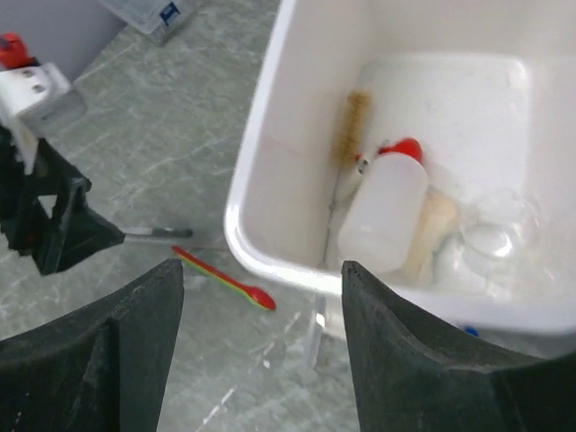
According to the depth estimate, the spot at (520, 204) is 41.0 centimetres from the camera.
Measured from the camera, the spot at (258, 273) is 27.4 centimetres away.
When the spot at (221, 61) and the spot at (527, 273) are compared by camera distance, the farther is the spot at (221, 61).
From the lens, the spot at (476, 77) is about 46.6 centimetres away.
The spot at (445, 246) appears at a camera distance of 41.5 centimetres.
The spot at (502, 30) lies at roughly 44.0 centimetres from the camera.
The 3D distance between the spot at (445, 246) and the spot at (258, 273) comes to 22.0 centimetres.
